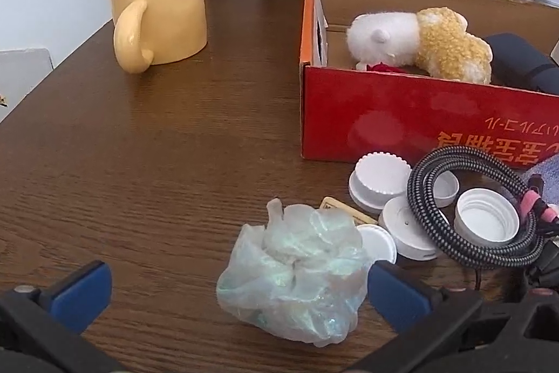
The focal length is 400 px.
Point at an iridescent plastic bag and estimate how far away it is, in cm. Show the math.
Position in the image: (294, 278)
Opposite edges: (277, 335), (316, 209)
Size in pixels = sqrt((316 - 277)^2 + (335 - 209)^2) = 132 px
Real size: about 5.3 cm
Distance from the camera = focal length * real size / size in pixels = 400 * 5.3 / 132 = 16.1 cm
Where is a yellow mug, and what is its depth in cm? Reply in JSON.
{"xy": [159, 10], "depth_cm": 35.1}
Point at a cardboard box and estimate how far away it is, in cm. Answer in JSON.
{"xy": [354, 113], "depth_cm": 23.3}
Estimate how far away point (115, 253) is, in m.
0.220
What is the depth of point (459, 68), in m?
0.284
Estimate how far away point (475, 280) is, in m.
0.185
